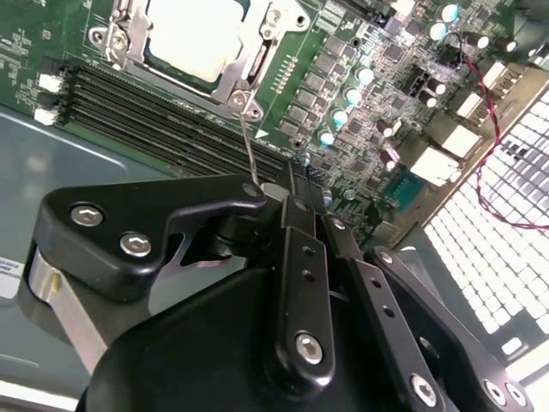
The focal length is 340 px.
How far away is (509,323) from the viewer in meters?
0.135

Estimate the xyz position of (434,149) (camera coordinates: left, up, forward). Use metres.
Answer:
(-0.088, 0.030, 0.185)

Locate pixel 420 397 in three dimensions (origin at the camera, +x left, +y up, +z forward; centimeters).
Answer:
(-2.7, -3.5, 6.1)

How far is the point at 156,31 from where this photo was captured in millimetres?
174

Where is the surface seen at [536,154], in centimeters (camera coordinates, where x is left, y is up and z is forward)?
(-11.9, 2.3, 15.2)

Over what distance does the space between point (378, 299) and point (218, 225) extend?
5.1 centimetres

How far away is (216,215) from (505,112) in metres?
0.165

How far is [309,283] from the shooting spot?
0.261 ft

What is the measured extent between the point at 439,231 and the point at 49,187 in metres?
0.209

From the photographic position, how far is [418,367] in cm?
6.8

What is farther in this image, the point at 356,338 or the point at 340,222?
the point at 340,222

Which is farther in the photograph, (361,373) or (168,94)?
(168,94)

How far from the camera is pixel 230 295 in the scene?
7.5 centimetres

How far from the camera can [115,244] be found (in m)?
0.069

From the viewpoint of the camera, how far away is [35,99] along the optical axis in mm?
200

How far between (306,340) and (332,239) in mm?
51

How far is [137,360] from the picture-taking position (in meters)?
0.054

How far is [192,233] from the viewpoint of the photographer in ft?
0.317

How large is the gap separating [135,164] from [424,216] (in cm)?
18.3

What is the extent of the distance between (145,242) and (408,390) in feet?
0.195

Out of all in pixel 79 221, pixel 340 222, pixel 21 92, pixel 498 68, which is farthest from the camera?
pixel 21 92

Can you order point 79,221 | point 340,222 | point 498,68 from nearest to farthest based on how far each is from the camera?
point 79,221 < point 340,222 < point 498,68

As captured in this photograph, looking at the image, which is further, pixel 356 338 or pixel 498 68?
pixel 498 68
